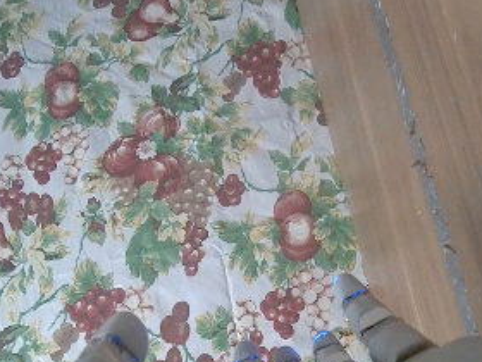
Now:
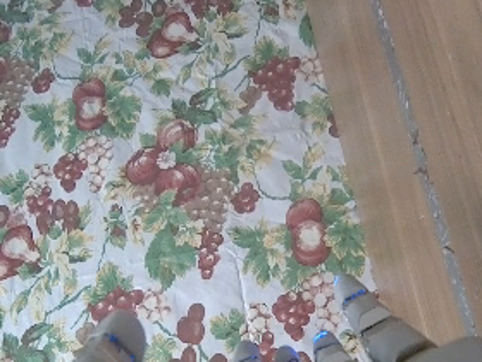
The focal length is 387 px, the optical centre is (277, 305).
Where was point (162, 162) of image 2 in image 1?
[142, 153]
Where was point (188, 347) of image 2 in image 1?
[173, 347]
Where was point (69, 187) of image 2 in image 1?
[43, 179]
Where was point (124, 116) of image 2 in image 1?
[101, 103]
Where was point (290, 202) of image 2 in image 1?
[277, 194]
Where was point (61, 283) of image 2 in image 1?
[36, 282]
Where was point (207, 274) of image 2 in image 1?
[192, 271]
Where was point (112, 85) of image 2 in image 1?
[87, 70]
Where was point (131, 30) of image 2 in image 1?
[106, 10]
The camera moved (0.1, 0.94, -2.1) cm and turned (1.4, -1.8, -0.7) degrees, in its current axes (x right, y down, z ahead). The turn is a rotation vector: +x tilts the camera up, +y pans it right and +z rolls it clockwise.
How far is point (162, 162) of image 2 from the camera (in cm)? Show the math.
Same point in image 1: (142, 153)
Lens distortion: small, but non-square pixels can throw off triangulation
Depth: about 60.5 cm
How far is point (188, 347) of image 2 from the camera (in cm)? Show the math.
Same point in image 1: (173, 347)
Lens distortion: small
Corrected for the turn = (173, 347) rotated by (-1.4, 1.8, 0.7) degrees = (185, 355)
Disparity in y = 355 - 347 = 8 px, too small to triangulate
Depth: about 53.9 cm
